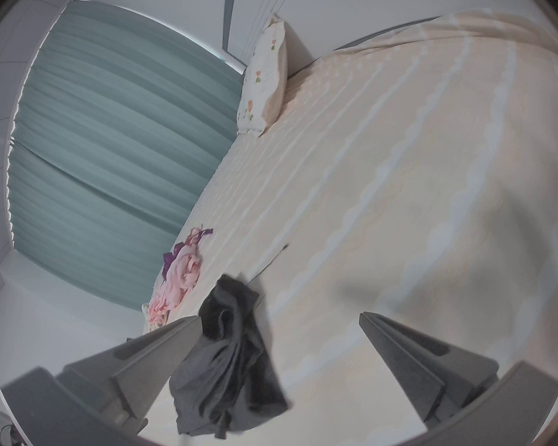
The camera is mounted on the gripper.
**Question:** How far away from the viewer does the point at x=131, y=291 sit in inches?
**Answer:** Approx. 71.6 inches.

**Question:** How far away from the viewer does the point at x=275, y=292 sit in inches?
**Answer:** Approx. 7.8 inches.

**Question:** How far away from the viewer does the point at x=317, y=338 sit in inches?
**Answer:** Approx. 5.1 inches.

**Question:** How far away from the viewer does the point at x=424, y=304 sit in inches?
**Answer:** Approx. 3.3 inches.

**Question:** How far away from the viewer does the point at x=179, y=161 sit in inches?
**Answer:** Approx. 54.1 inches.

**Question:** How far away from the viewer does the point at x=295, y=208 sit in inches?
**Answer:** Approx. 9.5 inches.

